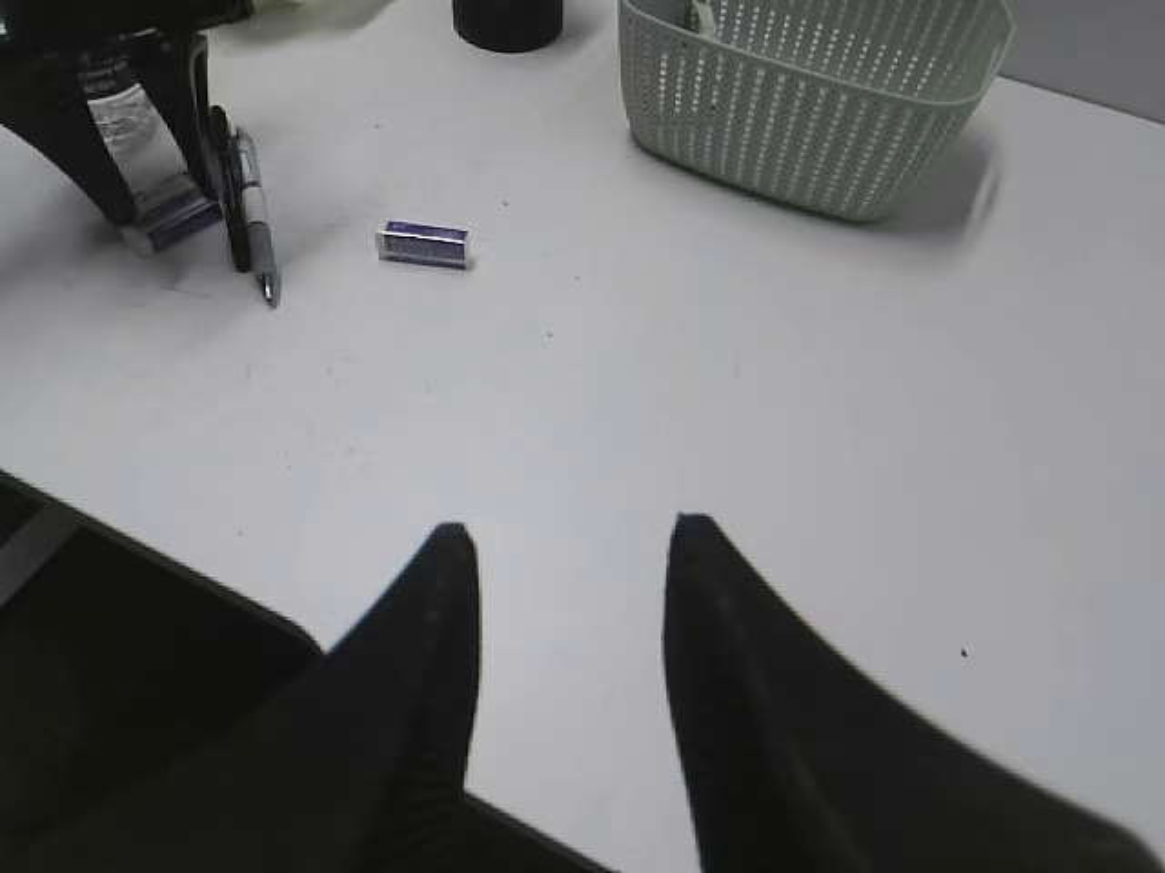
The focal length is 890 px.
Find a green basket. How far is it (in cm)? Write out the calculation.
Location: (820, 91)
Opposite edges: (627, 111), (974, 111)
Apparent size = 974 − 627 = 347 px
Physical size ≈ 18.5 cm
Depth = focal length × physical size ÷ apparent size = 890 × 18.5 ÷ 347 = 47.4 cm
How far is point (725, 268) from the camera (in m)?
0.481
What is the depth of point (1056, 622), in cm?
36.0
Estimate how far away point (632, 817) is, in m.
0.308
